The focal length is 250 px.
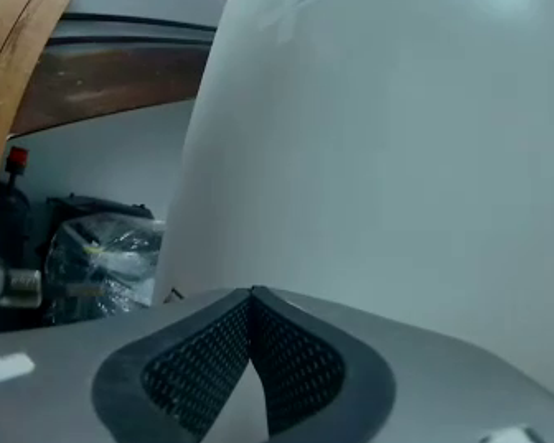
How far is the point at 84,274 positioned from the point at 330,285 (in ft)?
2.915

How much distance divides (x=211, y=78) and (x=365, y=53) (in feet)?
0.709

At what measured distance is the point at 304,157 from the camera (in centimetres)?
14.4

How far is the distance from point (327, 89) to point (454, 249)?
0.112m

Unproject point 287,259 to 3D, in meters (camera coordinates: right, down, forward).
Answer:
(0.006, 0.021, 0.141)

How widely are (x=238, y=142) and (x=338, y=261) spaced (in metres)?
0.131

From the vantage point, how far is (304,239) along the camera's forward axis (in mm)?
135

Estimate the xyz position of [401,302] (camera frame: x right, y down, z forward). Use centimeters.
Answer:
(5.0, 3.3, 9.6)

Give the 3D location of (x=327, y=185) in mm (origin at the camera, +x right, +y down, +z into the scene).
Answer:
(27, -19, 130)

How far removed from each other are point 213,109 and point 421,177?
0.224m

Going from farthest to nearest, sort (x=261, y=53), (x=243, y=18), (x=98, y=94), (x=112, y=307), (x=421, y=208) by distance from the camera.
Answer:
1. (x=112, y=307)
2. (x=98, y=94)
3. (x=243, y=18)
4. (x=261, y=53)
5. (x=421, y=208)

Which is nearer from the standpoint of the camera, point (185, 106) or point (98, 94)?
point (98, 94)

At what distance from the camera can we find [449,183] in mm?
88

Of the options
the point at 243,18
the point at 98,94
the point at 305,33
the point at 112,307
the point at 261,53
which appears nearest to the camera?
the point at 305,33

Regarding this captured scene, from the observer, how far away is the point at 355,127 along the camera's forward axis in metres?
0.122

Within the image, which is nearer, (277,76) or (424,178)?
(424,178)

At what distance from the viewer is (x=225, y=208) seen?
0.194 m

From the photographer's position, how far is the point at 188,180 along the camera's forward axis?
0.828 feet

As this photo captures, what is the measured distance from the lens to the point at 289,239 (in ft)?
0.470

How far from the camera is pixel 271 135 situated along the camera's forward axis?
0.169 meters

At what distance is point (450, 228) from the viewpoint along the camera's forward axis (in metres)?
0.087

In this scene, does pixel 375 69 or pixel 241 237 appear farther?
pixel 241 237

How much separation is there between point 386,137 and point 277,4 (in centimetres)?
20.5
